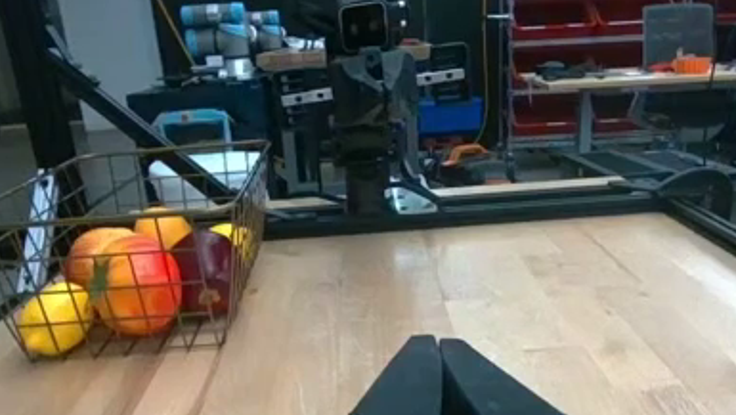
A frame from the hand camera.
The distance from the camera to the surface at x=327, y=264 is 0.667 m.
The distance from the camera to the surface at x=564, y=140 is 3.835 m.
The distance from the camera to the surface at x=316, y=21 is 0.602 m.
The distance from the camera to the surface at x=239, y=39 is 2.755 m.
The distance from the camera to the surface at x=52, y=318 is 0.492 m.
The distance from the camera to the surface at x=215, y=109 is 2.574 m.
